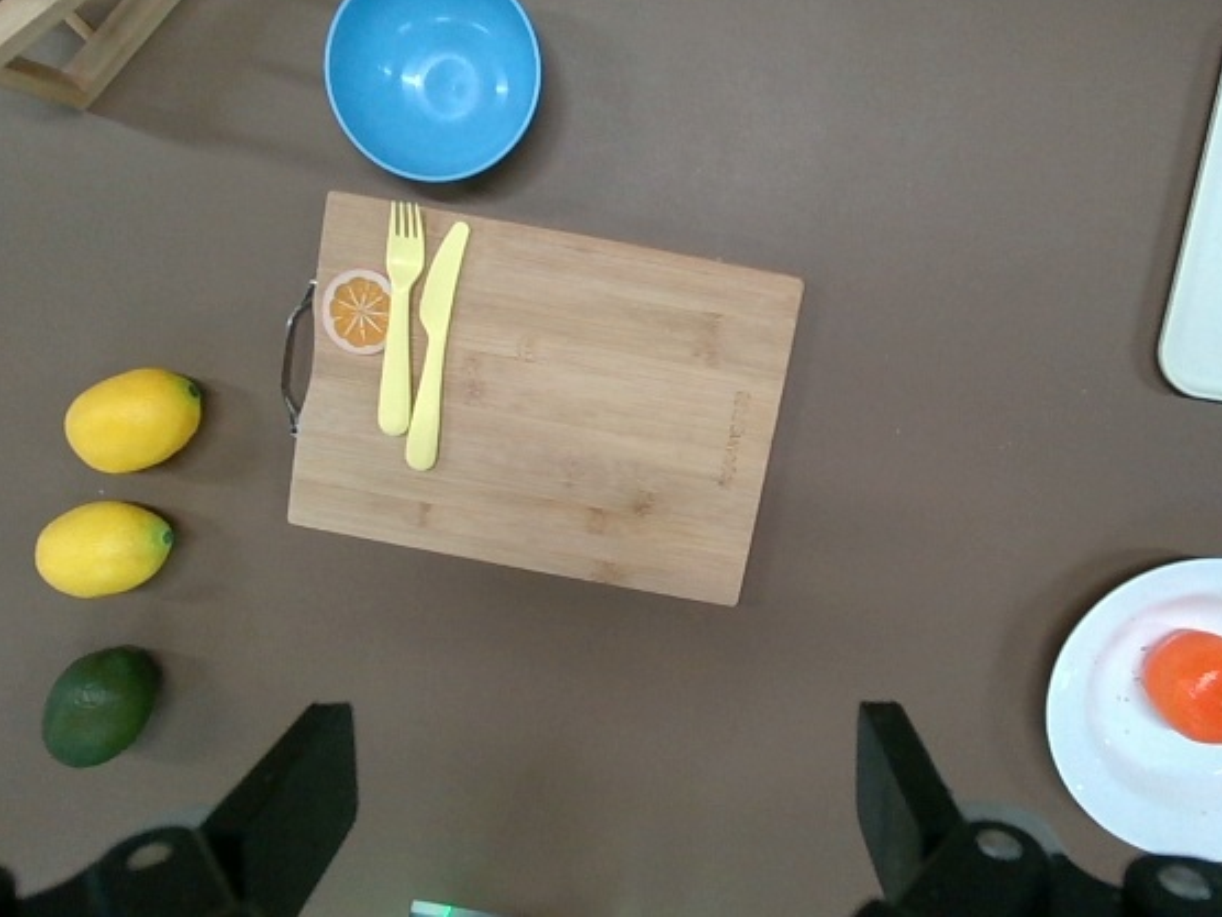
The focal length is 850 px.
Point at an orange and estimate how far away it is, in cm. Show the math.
Location: (1205, 685)
Opposite edges: (1206, 632), (1206, 742)
Span in the image = 742 - 632 = 110 px
True span: about 7.4 cm
Depth = focal length * true span / span in the image = 850 * 7.4 / 110 = 57.2 cm
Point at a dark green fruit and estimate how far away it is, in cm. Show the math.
Location: (100, 702)
Opposite edges: (66, 670), (134, 738)
Span in the image = sqrt((134 - 66)^2 + (738 - 670)^2) = 96 px
True span: about 6.7 cm
Depth = focal length * true span / span in the image = 850 * 6.7 / 96 = 59.3 cm
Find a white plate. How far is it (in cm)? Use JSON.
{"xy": [1170, 794], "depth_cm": 63.1}
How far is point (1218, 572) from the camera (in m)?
0.597
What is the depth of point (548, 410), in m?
0.594
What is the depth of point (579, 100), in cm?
57.4
